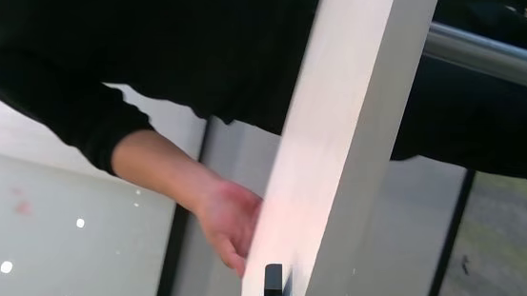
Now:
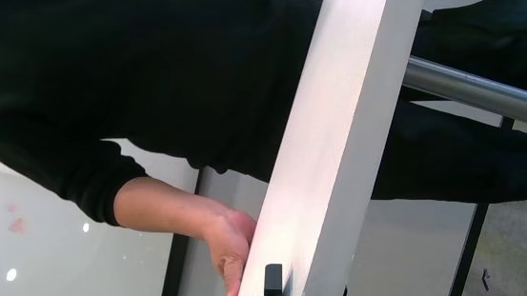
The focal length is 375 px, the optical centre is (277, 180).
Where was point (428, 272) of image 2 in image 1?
[412, 259]
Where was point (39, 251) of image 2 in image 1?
[40, 234]
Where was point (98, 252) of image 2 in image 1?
[98, 236]
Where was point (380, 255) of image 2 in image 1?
[367, 242]
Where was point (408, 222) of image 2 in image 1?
[393, 210]
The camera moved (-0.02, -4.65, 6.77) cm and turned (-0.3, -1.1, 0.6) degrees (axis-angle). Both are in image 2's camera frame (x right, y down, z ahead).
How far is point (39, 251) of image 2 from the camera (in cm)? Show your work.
Same point in image 1: (40, 234)
Lens distortion: small
With the camera's turn undone = (40, 234) rotated by (0.3, 1.1, -0.6) degrees = (51, 234)
Shift in y = 234 - 251 = -17 px
Pixels from centre = 234 - 180 = 54 px
Depth = (focal length × move down - pixels from centre × move ahead) / shift = (375 × (-4.65) - 54 × 6.77) / (-17) = (-1743.75 - 365.58) / (-17) = -2109.33 / (-17) = 124.1 cm
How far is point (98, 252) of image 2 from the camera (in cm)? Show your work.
Same point in image 1: (98, 236)
Lens distortion: small
With the camera's turn undone = (98, 236) rotated by (0.3, 1.1, -0.6) degrees = (107, 235)
Shift in y = 235 - 252 = -17 px
Pixels from centre = 235 - 180 = 55 px
Depth = (focal length × move down - pixels from centre × move ahead) / shift = (375 × (-4.65) - 55 × 6.77) / (-17) = (-1743.75 - 372.35) / (-17) = -2116.1 / (-17) = 124.5 cm
